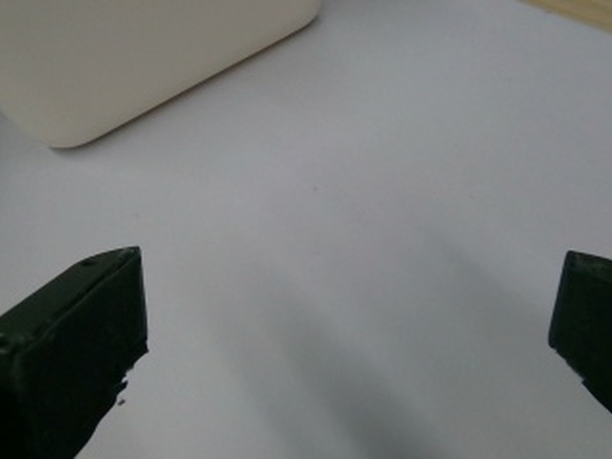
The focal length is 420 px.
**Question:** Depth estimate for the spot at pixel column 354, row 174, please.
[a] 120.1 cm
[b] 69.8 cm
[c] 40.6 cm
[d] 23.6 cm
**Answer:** d

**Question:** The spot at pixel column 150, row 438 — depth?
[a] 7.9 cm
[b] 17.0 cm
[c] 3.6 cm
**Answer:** b

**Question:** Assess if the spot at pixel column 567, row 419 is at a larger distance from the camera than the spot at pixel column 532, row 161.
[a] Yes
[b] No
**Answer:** b

